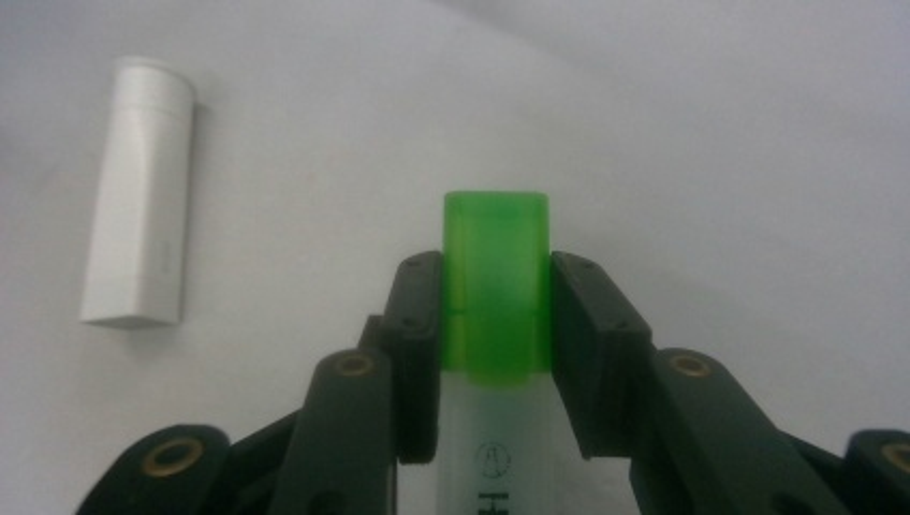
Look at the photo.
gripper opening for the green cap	20mm
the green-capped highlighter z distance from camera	85mm
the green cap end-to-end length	35mm
